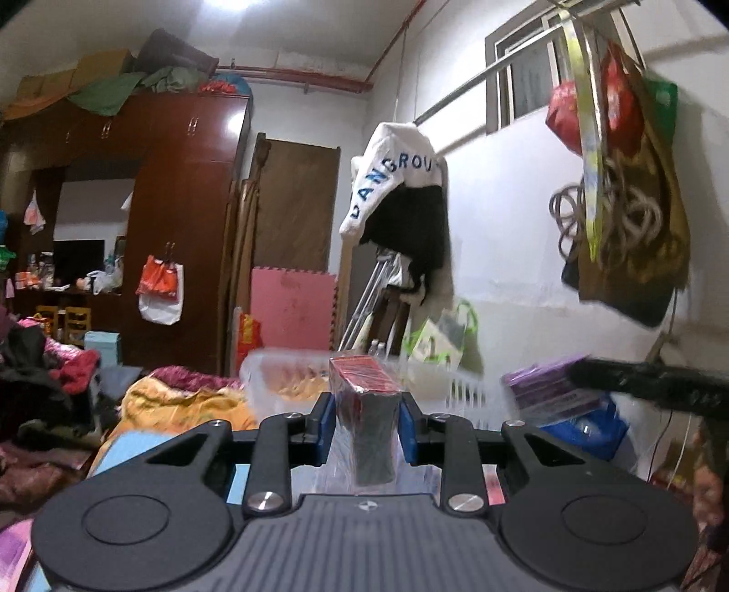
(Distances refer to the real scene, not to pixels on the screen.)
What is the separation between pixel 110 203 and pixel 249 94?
1523 mm

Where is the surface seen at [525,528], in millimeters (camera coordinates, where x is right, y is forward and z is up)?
(27, 45, -35)

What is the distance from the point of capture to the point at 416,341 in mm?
1261

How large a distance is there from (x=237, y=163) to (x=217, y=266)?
32.43 inches

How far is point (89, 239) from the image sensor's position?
85.42 inches

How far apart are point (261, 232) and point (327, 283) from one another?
0.725 m

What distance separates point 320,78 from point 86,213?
246.5cm

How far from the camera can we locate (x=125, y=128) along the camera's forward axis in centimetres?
178.0

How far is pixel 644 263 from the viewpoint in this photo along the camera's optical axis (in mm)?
416

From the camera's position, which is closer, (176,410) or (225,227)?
(176,410)

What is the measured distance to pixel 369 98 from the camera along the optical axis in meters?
2.752

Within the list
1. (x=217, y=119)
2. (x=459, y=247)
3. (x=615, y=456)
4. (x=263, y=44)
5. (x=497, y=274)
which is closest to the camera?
(x=615, y=456)

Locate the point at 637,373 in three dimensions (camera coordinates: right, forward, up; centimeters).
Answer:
(15.4, 14.6, -2.8)

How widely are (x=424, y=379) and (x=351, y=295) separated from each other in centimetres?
245.9

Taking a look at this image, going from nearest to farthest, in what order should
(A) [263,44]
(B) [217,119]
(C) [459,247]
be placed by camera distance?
1. (C) [459,247]
2. (B) [217,119]
3. (A) [263,44]

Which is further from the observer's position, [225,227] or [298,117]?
[298,117]

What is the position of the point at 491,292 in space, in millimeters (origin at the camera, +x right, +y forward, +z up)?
(452, 1159, 116)

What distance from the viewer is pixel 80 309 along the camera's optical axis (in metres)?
1.886

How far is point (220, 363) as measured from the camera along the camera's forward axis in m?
2.372

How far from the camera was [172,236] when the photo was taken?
2.074 metres

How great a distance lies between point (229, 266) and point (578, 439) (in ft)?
8.037

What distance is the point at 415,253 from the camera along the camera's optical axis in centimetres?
140.8

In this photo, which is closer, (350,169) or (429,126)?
(429,126)
